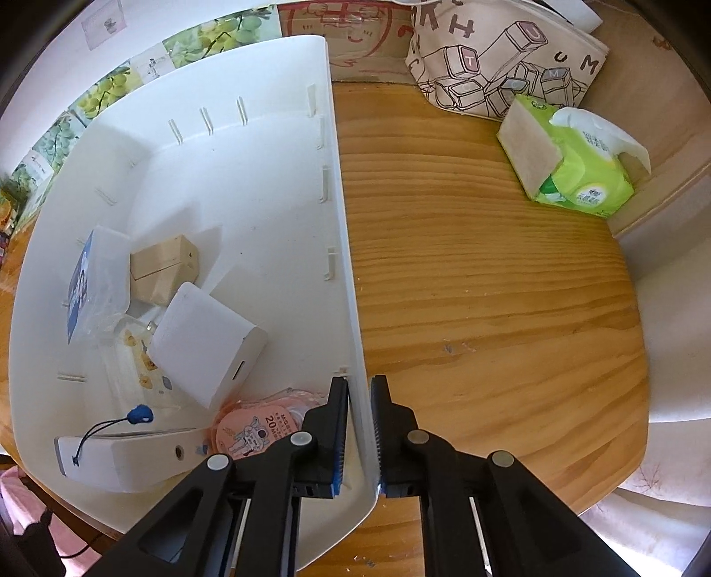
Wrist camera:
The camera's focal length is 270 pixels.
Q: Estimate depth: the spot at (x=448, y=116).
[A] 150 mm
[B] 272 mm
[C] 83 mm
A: [B] 272 mm
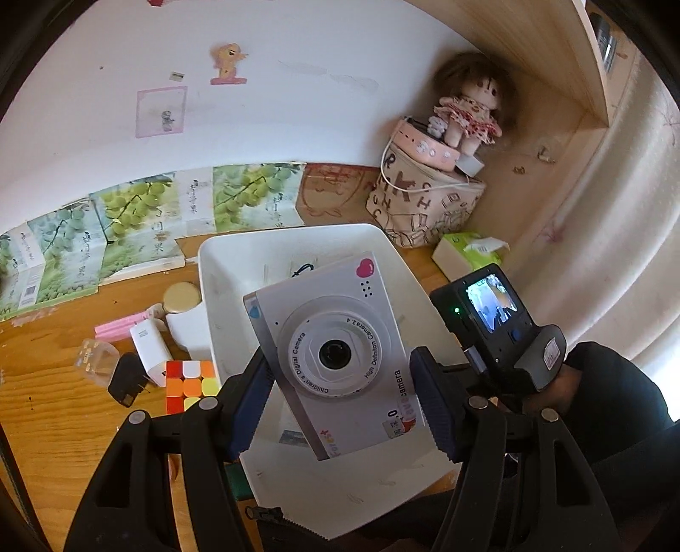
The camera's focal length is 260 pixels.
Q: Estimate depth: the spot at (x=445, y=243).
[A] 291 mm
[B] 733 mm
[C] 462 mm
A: [C] 462 mm
